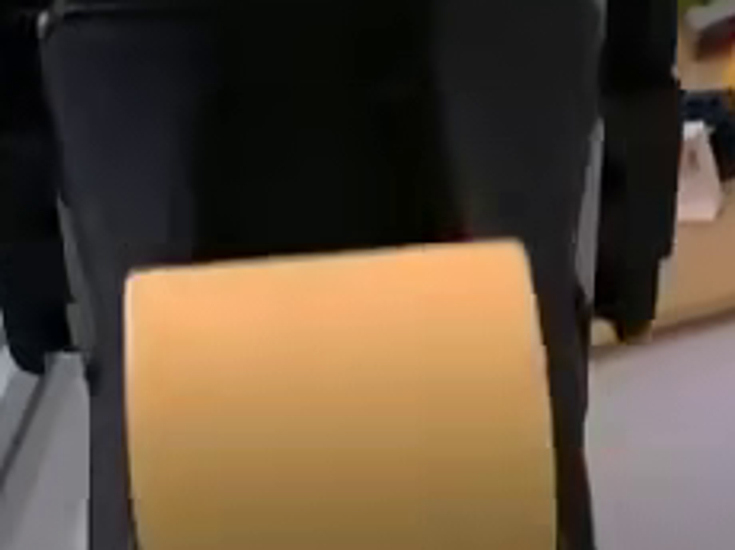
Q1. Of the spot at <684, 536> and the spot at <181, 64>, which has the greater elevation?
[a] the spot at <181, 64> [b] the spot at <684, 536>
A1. a

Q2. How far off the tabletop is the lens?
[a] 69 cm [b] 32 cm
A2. b

